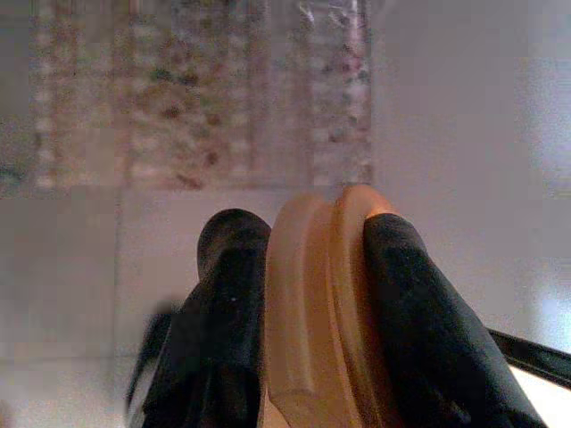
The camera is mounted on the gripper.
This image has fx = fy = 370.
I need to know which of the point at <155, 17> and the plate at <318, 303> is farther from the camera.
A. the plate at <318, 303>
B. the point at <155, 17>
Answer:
B
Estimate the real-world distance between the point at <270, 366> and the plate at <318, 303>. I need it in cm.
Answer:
1.4 centimetres
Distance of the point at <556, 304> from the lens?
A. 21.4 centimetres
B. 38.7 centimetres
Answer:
B
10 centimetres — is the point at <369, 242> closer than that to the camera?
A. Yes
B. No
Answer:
A
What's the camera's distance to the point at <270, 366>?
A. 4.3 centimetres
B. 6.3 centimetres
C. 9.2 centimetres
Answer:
B
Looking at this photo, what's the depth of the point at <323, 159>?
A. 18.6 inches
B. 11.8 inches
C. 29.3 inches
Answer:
C
